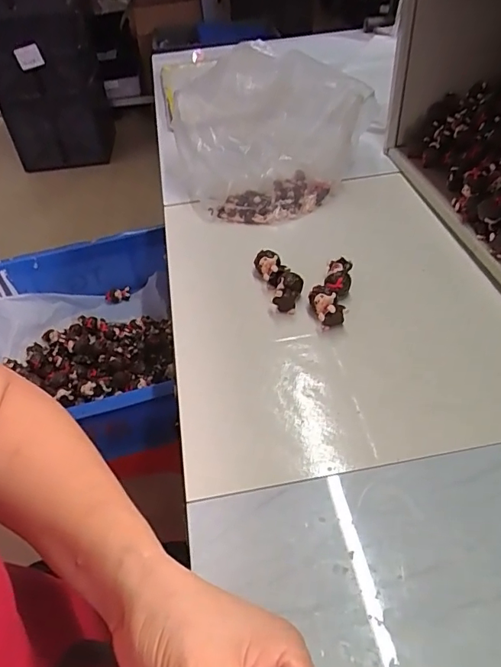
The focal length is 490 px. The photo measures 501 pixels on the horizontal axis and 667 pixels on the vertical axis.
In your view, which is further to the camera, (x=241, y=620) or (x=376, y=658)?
(x=376, y=658)

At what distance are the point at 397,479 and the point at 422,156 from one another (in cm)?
45.4

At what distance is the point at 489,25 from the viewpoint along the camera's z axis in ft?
1.975

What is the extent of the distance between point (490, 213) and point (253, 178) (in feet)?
0.849

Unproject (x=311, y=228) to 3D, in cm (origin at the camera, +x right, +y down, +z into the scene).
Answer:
(7.2, -12.4, 57.3)

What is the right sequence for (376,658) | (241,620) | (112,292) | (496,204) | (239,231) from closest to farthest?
(241,620) → (376,658) → (496,204) → (239,231) → (112,292)

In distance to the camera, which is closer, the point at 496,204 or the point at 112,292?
the point at 496,204

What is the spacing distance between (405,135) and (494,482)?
52.2cm

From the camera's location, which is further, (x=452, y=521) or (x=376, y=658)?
(x=452, y=521)

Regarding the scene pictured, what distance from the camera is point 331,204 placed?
601 mm

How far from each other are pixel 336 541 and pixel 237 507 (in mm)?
68

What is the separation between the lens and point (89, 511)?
0.273 meters

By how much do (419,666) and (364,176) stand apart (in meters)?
0.551

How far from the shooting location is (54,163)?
2366 mm

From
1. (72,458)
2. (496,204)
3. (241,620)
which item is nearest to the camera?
(241,620)

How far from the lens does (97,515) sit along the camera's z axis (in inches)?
10.63

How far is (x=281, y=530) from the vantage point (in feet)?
1.019

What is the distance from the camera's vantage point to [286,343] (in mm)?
447

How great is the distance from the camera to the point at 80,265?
91.0cm

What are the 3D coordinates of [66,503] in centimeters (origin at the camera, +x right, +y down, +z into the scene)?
(-10.6, 9.7, 27.9)

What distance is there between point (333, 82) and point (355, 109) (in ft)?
0.144

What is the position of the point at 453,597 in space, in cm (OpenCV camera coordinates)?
(11.5, 15.0, 27.7)

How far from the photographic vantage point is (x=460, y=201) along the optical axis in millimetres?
534
